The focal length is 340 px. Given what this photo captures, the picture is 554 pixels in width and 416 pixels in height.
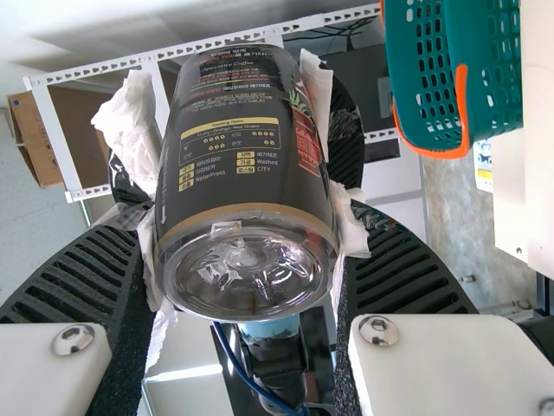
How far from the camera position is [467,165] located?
5.893ft

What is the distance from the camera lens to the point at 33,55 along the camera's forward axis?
102.4 cm

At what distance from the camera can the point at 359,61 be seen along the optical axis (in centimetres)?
102.9

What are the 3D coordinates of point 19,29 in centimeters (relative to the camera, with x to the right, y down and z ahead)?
(-65.2, -44.8, 84.9)

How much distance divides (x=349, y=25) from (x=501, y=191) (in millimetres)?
632

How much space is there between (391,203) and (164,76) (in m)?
1.861

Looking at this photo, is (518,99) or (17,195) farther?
(17,195)

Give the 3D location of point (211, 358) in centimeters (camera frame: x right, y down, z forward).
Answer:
(-52.0, 118.3, 265.8)

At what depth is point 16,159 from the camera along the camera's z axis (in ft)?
5.932

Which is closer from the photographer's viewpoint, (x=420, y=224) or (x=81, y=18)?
(x=81, y=18)

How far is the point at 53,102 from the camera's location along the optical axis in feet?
3.486

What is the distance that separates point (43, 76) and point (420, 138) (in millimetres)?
1099

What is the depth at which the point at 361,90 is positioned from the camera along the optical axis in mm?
1037

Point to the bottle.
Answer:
[248, 147]

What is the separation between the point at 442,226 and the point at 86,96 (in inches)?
85.22

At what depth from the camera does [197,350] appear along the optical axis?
2648mm

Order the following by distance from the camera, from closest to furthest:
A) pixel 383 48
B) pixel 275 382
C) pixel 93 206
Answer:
pixel 275 382 → pixel 383 48 → pixel 93 206

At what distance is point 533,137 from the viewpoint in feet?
1.384
